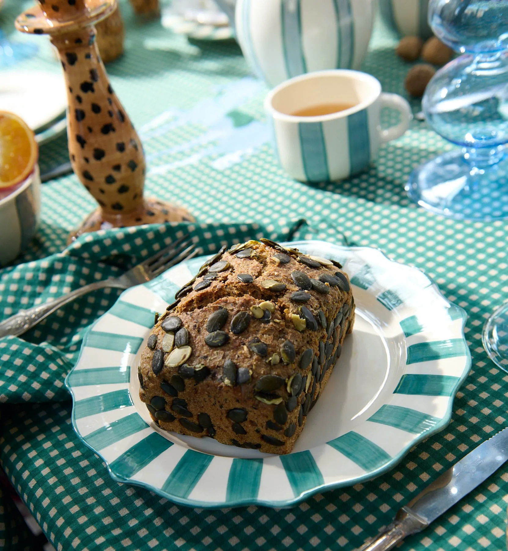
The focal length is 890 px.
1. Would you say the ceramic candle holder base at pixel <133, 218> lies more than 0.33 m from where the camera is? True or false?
True
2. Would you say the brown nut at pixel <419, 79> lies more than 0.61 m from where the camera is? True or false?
True
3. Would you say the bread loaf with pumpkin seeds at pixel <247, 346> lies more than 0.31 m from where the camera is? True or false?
True
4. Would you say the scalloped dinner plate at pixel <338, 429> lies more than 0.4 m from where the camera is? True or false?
True
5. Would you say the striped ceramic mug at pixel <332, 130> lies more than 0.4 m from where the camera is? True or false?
True
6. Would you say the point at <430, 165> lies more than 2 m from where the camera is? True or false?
False
